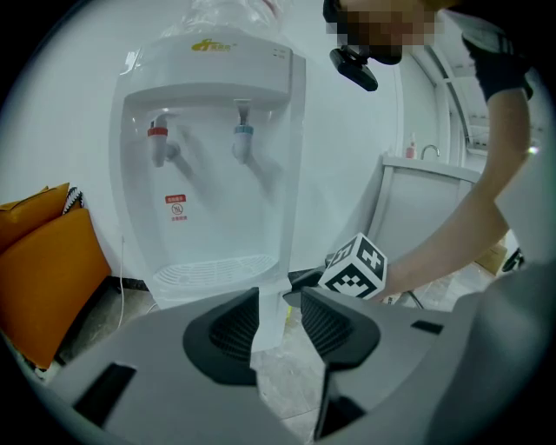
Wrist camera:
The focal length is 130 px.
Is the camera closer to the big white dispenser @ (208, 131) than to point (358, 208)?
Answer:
yes
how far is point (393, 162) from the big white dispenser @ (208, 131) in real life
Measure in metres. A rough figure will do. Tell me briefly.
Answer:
As the crow flies, the big white dispenser @ (208, 131) to point (393, 162) is 0.84 metres.
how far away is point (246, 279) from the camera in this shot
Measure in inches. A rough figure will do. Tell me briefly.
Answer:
The estimated depth of point (246, 279) from the camera is 8 inches.
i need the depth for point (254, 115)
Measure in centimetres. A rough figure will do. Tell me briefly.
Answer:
Along the camera's viewing axis, point (254, 115) is 17 centimetres out.
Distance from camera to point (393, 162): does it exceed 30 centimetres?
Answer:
yes
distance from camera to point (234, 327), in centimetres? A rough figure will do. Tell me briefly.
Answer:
The estimated depth of point (234, 327) from the camera is 7 centimetres.
